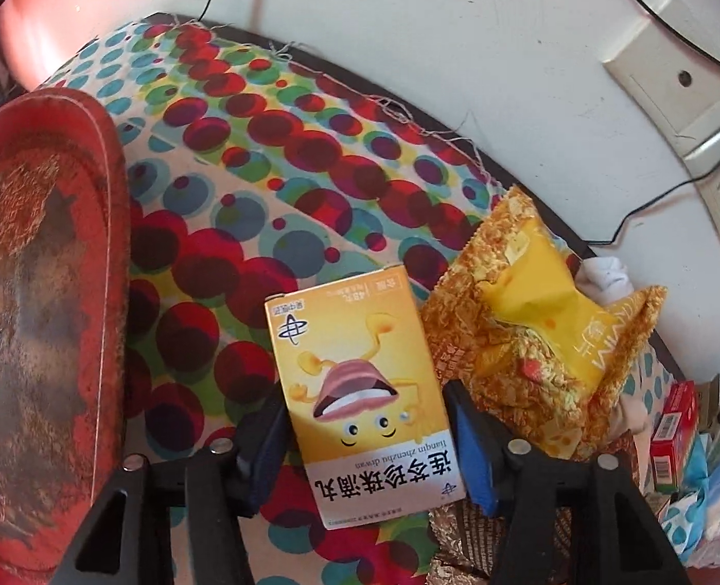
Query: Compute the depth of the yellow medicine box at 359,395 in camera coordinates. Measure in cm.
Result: 9.7 centimetres
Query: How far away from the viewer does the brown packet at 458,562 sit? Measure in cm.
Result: 9.5 centimetres
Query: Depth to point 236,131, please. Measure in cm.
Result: 15.9 centimetres
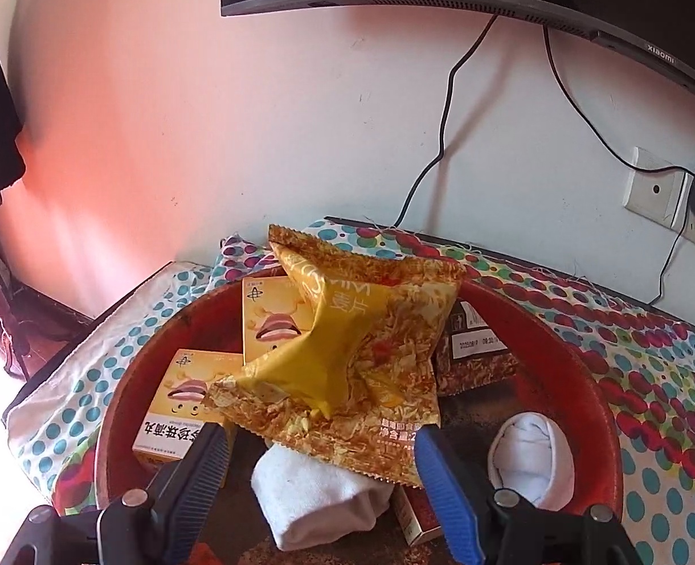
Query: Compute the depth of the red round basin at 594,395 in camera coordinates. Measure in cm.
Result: 19.2 centimetres
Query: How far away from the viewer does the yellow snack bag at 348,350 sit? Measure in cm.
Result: 15.2 centimetres
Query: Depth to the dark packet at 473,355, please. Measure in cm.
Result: 21.3 centimetres
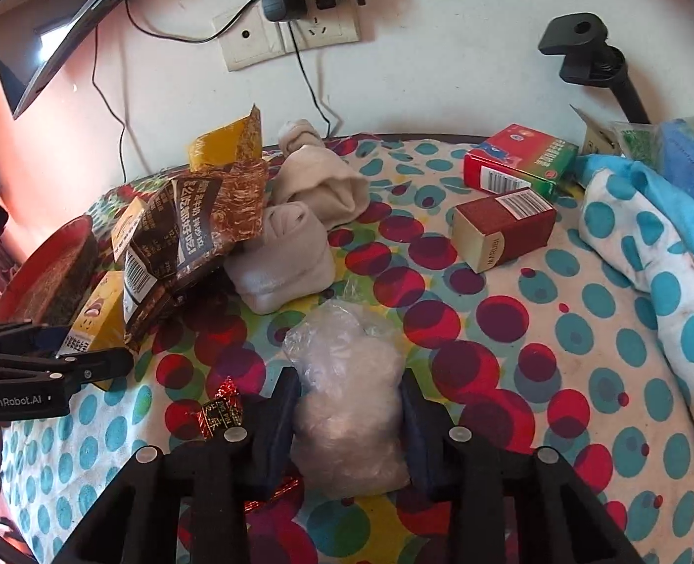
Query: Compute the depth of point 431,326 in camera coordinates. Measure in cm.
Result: 14.5 centimetres
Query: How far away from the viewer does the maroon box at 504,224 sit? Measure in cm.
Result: 14.4 centimetres
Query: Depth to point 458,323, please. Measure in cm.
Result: 14.3 centimetres
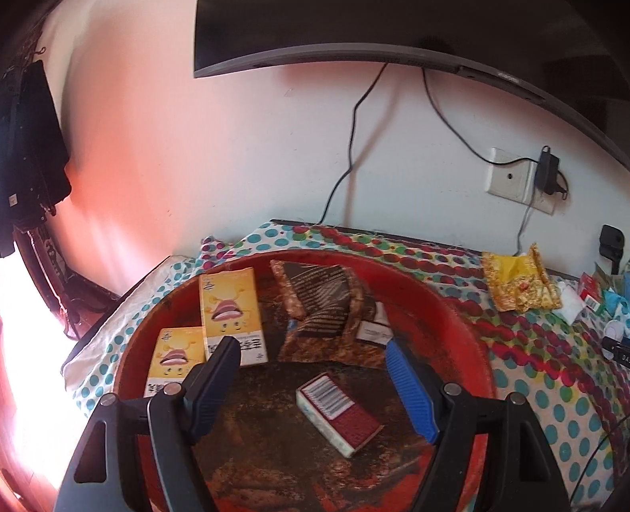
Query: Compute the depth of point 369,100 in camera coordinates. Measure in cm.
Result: 34.7 centimetres
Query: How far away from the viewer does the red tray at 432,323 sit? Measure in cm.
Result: 24.0 centimetres
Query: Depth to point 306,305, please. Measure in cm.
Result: 21.0 centimetres
